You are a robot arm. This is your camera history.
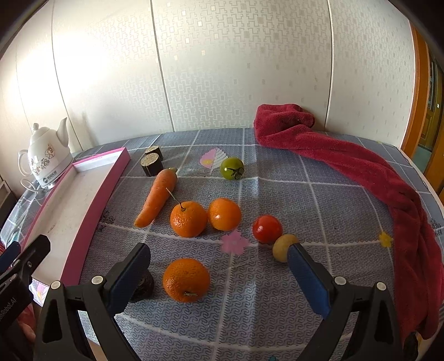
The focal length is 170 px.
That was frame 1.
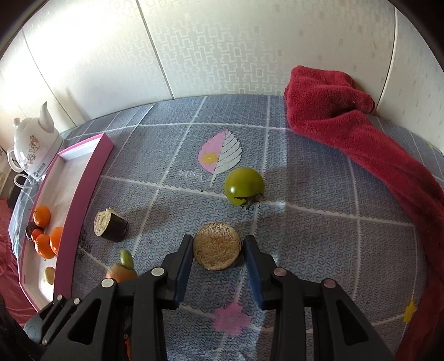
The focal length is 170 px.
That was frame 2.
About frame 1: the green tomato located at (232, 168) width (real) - 0.034 meters.
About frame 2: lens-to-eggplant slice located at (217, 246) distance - 0.108 meters.
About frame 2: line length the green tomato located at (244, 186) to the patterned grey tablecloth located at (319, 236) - 0.078 meters.
